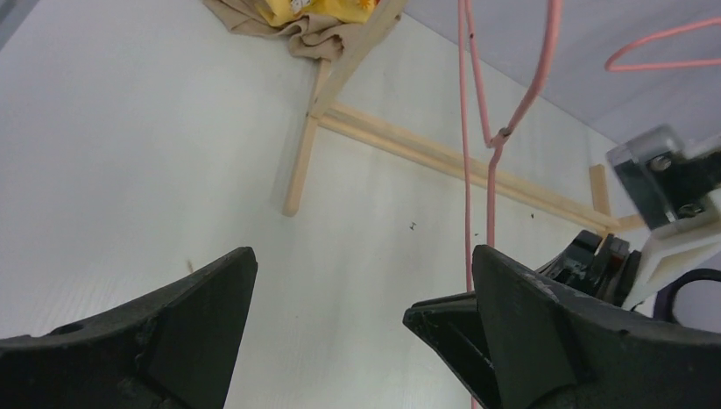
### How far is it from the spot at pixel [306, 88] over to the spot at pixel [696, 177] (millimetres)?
Roughly 450 millimetres.

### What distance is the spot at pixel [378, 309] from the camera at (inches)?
About 18.2 inches from the camera.

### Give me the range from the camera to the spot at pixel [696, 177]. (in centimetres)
It's about 13.0 centimetres away.

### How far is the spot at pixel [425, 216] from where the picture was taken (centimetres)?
About 53.6 centimetres.

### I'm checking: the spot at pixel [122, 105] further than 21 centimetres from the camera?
Yes.

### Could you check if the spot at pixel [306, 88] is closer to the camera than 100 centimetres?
Yes.

